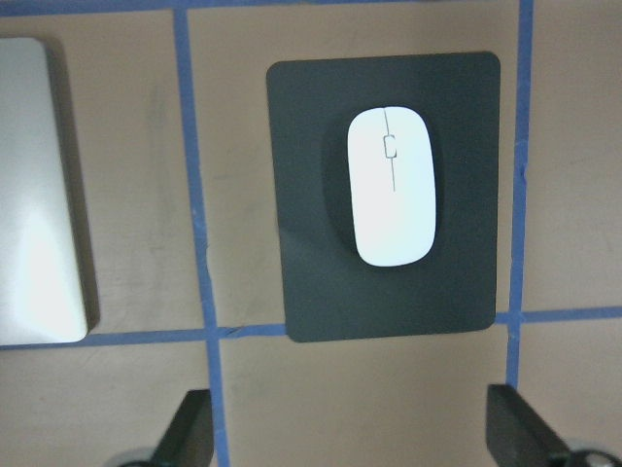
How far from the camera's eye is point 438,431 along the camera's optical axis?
37.2cm

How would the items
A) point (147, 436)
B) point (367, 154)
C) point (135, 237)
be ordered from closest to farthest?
1. point (367, 154)
2. point (135, 237)
3. point (147, 436)

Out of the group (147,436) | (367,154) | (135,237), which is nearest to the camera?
(367,154)

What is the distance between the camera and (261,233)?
0.333 metres

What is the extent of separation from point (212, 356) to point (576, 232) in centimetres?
29.5

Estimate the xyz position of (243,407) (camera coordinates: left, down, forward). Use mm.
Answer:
(55, 138, 360)

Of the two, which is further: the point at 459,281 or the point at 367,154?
the point at 459,281

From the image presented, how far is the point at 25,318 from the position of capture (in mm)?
332

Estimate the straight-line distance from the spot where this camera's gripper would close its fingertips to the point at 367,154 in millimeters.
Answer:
183

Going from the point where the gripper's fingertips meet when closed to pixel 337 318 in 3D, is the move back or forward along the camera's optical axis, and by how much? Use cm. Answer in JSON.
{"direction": "forward", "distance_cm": 18.8}

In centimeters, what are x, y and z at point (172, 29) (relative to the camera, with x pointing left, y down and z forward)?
(9.5, -13.7, 30.4)

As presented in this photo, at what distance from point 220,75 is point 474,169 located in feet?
0.634

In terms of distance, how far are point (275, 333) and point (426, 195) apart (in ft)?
0.503

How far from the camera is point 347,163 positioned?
0.326 meters

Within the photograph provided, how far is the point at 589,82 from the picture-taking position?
12.67 inches

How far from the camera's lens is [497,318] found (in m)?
0.354

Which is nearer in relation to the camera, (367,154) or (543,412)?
(367,154)

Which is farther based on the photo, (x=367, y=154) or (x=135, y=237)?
(x=135, y=237)

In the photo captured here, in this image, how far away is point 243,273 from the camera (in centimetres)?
33.9

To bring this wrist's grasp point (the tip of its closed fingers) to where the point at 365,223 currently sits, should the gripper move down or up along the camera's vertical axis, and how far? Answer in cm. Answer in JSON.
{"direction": "up", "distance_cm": 6.5}

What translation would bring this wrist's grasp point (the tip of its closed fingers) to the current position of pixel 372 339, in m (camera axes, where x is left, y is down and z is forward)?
(-0.035, 0.025, 0.194)

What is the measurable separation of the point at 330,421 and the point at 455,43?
0.301m

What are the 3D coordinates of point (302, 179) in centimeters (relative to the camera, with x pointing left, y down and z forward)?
(0.7, -3.9, 32.7)

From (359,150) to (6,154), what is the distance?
242 millimetres

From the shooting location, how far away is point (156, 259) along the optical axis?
33.4 centimetres

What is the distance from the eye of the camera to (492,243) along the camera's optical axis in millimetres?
342
